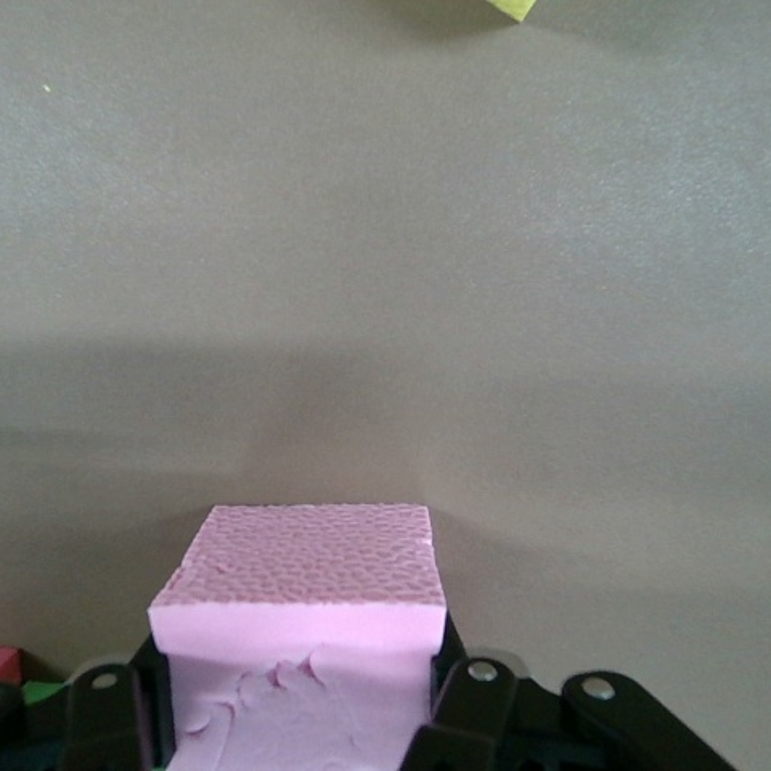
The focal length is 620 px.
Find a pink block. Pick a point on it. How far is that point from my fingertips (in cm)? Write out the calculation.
Where the fingertips would meet: at (310, 614), depth ≈ 16.4 cm
Pink block: at (299, 617), depth ≈ 11.7 cm
Ahead = object depth - fingertip depth = 11.7 - 16.4 = -4.7 cm
Right of the fingertips ≈ 0.1 cm
Down from the fingertips ≈ -1.6 cm
Straight-line distance = √(ahead² + right² + down²) = √((-4.7)² + 0.1² + (-1.6)²) = 5.0 cm
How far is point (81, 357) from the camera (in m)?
0.174
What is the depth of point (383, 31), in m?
0.154
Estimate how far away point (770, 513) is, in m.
0.167
